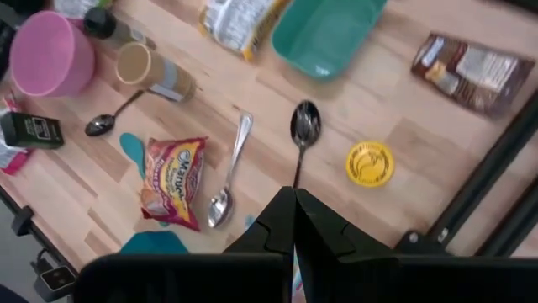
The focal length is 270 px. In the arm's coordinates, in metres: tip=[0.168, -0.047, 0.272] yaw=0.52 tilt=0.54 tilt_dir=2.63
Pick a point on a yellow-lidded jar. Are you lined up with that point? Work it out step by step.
Yellow-lidded jar: pixel (369, 162)
Spot straight below the gripper: (336, 185)
Error right in the image ≈ 0.039 m
Error up in the image ≈ 0.025 m
Image right, in the arm's axes = (cos(yaw), sin(yaw)) = (cos(0.52), sin(0.52)) = (0.868, 0.497)
Image up, in the arm's axes = (-sin(yaw), cos(yaw)) = (-0.497, 0.868)
Move = error right × image right + error up × image up = 0.039 × (0.868, 0.497) + 0.025 × (-0.497, 0.868) = (0.021, 0.041) m
New position = tip + move = (0.168, -0.047) + (0.021, 0.041) = (0.189, -0.006) m
Length of the move = √(0.021² + 0.041²) = 0.046 m
Lined up (within 0.02 m)? 0.046 ≥ 0.02, so no
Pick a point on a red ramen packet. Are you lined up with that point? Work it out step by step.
Red ramen packet: pixel (171, 178)
Spot straight below the gripper: (336, 185)
Error right in the image ≈ -0.237 m
Error up in the image ≈ 0.008 m
Image right, in the arm's axes = (cos(yaw), sin(yaw)) = (cos(0.52), sin(0.52)) = (0.868, 0.497)
Image up, in the arm's axes = (-sin(yaw), cos(yaw)) = (-0.497, 0.868)
Move = error right × image right + error up × image up = -0.237 × (0.868, 0.497) + 0.008 × (-0.497, 0.868) = (-0.210, -0.111) m
New position = tip + move = (0.168, -0.047) + (-0.210, -0.111) = (-0.042, -0.158) m
Length of the move = √((-0.210)² + (-0.111)²) = 0.238 m
Lined up (within 0.02 m)? 0.238 ≥ 0.02, so no
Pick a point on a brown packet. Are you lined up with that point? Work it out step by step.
Brown packet: pixel (471, 61)
Spot straight below the gripper: (336, 185)
Error right in the image ≈ 0.169 m
Error up in the image ≈ 0.157 m
Image right, in the arm's axes = (cos(yaw), sin(yaw)) = (cos(0.52), sin(0.52)) = (0.868, 0.497)
Image up, in the arm's axes = (-sin(yaw), cos(yaw)) = (-0.497, 0.868)
Move = error right × image right + error up × image up = 0.169 × (0.868, 0.497) + 0.157 × (-0.497, 0.868) = (0.069, 0.220) m
New position = tip + move = (0.168, -0.047) + (0.069, 0.220) = (0.237, 0.173) m
Length of the move = √(0.069² + 0.220²) = 0.231 m
Lined up (within 0.02 m)? 0.231 ≥ 0.02, so no
